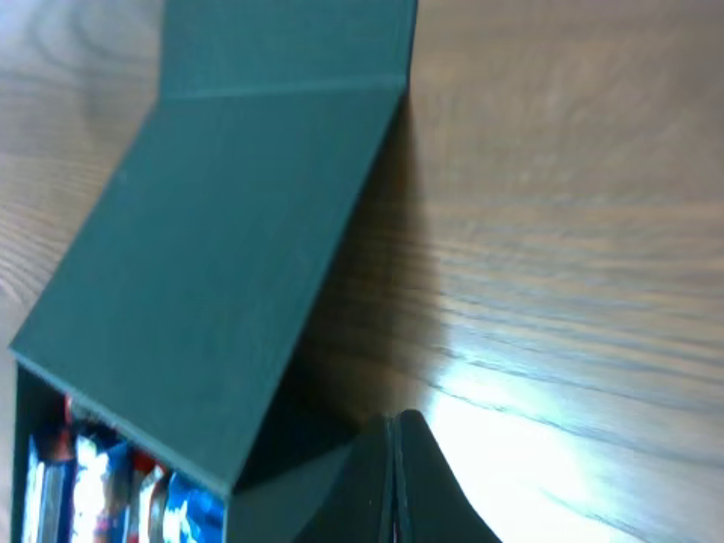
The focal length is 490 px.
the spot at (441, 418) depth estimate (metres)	0.21
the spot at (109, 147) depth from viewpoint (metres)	0.38
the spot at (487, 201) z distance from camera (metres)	0.20
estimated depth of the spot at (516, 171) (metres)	0.19
